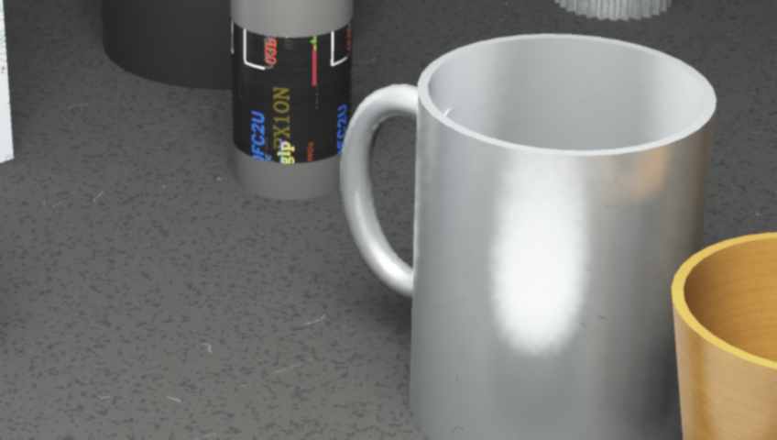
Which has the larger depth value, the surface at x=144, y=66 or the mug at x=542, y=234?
the surface at x=144, y=66

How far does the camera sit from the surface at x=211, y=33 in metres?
around 0.880 m

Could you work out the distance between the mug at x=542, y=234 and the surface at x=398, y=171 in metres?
around 0.224 m

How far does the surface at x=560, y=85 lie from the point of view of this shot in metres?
around 0.676 m

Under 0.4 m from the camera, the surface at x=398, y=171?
nope

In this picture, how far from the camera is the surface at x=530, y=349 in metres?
around 0.624 m

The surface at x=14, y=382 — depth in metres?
around 0.687 m

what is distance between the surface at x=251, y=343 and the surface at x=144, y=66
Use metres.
around 0.220 m

